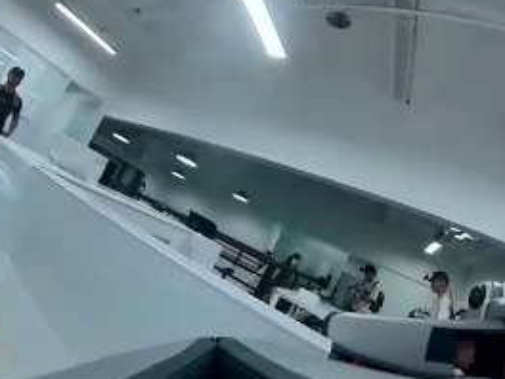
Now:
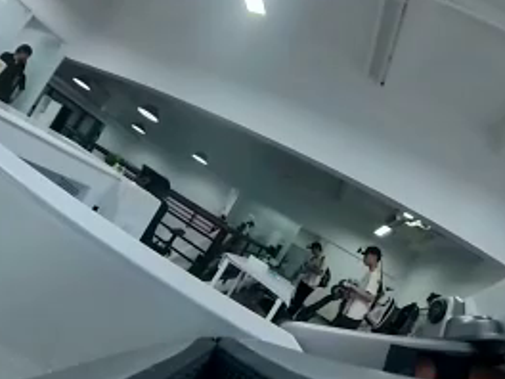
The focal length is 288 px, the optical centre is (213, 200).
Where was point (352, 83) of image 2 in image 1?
[379, 106]
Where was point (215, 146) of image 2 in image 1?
[254, 184]
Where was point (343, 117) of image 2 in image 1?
[374, 141]
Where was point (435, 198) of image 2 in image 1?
[480, 209]
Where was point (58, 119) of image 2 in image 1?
[105, 173]
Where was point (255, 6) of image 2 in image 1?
[275, 51]
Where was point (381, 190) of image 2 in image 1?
[424, 208]
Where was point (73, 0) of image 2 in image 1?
[106, 63]
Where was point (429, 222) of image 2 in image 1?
[477, 234]
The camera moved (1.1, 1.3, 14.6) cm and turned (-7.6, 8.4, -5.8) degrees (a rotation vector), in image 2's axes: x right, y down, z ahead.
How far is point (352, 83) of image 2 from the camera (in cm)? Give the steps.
In image 1: (379, 106)
Lens distortion: too large to triangulate
Depth by eye ~ 316.2 cm
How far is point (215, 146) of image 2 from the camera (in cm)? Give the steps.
In image 1: (254, 184)
Lens distortion: small
Without the rotation = (254, 184) rotated by (7.6, -8.4, 5.8) degrees = (215, 148)
Parallax in y = 148 - 146 = 2 px, too small to triangulate
Depth by eye ~ 490.4 cm
